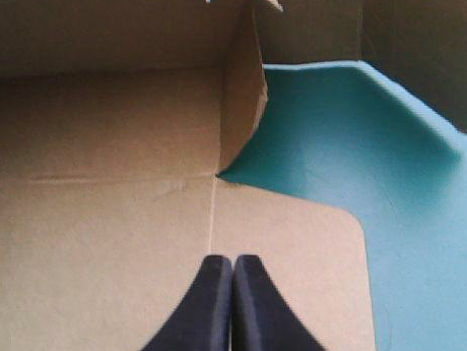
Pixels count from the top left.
How far forward of the tool tip is the board near (55, 193), along the tool axis?

8.8 inches

side-to-side offset of the board near (55, 193) from fingertips

4.8 inches left

